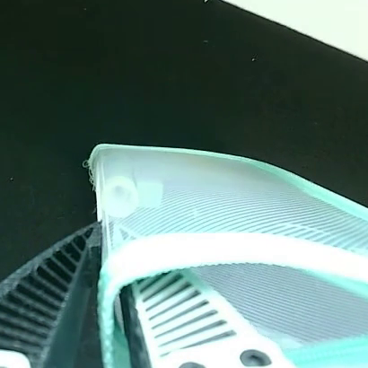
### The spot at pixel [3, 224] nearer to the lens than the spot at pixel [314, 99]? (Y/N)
Y

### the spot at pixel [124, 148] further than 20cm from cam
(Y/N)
Y

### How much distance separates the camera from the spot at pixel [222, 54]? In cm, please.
approx. 32.1cm

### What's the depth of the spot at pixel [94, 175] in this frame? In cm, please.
approx. 27.1cm

